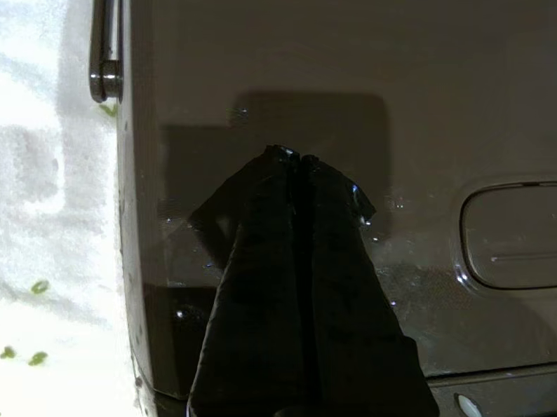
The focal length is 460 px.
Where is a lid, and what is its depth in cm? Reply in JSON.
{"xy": [430, 77], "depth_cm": 19.7}
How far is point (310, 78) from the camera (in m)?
0.187
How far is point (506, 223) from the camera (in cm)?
18.9
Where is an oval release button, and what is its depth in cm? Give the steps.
Pixel: (545, 235)
Endpoints: (540, 182), (546, 288)
Apparent span = √((546 − 540)² + (288 − 182)²) = 106 px
Actual span ≈ 4.4 cm
Distance from the camera = focal length × actual span / apparent span = 460 × 4.4 / 106 = 19.1 cm
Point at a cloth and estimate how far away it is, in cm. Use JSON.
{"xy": [9, 162], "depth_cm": 30.7}
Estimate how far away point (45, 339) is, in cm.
29.2
